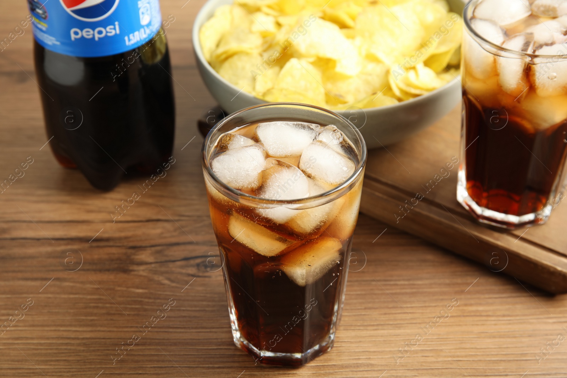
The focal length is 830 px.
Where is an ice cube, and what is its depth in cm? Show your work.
Pixel: (286, 137)
Endpoints: (258, 138), (318, 134)
Size in pixels = √((318 − 258)² + (138 − 134)²) = 60 px
Actual size ≈ 3.2 cm
Depth = focal length × actual size ÷ size in pixels = 830 × 3.2 ÷ 60 = 44.3 cm
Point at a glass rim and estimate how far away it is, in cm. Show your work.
Pixel: (285, 202)
Endpoints: (201, 159), (365, 162)
Size in pixels = √((365 − 201)² + (162 − 159)²) = 164 px
Actual size ≈ 7.9 cm
Depth = focal length × actual size ÷ size in pixels = 830 × 7.9 ÷ 164 = 40.0 cm
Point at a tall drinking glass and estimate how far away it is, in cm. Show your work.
Pixel: (284, 227)
Endpoints: (284, 103), (284, 364)
Size in pixels = 364 − 103 = 261 px
Actual size ≈ 13.6 cm
Depth = focal length × actual size ÷ size in pixels = 830 × 13.6 ÷ 261 = 43.2 cm
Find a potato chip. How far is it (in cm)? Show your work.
Pixel: (327, 49)
Endpoints: (301, 25), (361, 65)
Size in pixels = √((361 − 301)² + (65 − 25)²) = 72 px
Actual size ≈ 4.8 cm
Depth = focal length × actual size ÷ size in pixels = 830 × 4.8 ÷ 72 = 55.3 cm
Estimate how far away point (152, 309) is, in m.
0.49
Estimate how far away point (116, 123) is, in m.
0.54
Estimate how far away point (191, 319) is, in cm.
48.9
